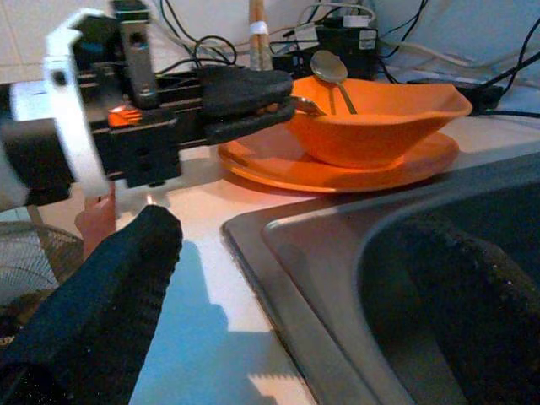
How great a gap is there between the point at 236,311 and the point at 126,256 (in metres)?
0.10

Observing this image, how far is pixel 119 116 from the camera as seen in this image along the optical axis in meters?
0.15

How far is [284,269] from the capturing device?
7.55 inches

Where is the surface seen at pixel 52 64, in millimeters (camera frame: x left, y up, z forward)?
(93, 57, 142)

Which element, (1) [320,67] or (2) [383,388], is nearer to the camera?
(2) [383,388]

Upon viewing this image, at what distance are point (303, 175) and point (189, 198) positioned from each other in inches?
3.82

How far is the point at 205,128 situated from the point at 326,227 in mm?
104

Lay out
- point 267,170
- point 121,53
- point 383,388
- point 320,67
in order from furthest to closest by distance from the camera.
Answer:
point 320,67
point 267,170
point 121,53
point 383,388

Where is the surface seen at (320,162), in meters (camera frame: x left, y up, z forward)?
(-0.047, 0.034, 0.313)

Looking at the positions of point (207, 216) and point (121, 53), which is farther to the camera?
point (207, 216)

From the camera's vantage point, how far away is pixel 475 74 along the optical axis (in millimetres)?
508

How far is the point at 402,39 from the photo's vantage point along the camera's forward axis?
0.63m

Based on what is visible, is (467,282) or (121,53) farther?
(121,53)

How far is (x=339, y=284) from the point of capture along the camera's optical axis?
180 millimetres

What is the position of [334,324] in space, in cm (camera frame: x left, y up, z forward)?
(-3.0, -5.9, 15.6)

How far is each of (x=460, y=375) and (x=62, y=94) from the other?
0.17 m

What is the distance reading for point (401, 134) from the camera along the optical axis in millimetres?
243

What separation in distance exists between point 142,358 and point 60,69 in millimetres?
129

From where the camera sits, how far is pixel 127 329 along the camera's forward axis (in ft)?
0.22

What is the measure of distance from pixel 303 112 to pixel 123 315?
0.633ft

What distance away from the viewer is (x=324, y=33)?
26.54 inches

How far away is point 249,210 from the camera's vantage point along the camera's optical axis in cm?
25.0

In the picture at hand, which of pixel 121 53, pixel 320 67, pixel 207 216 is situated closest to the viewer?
pixel 121 53
